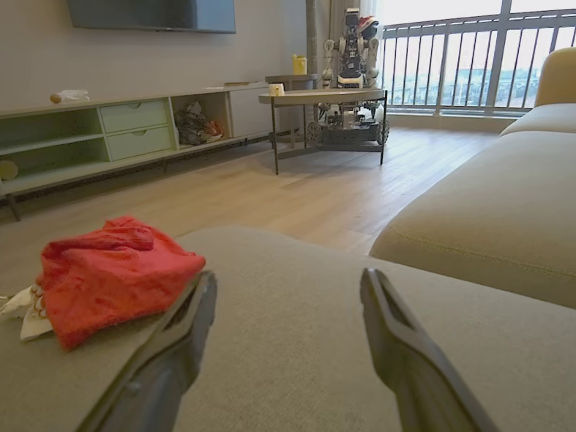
The red garment is approximately 15 centimeters in width.
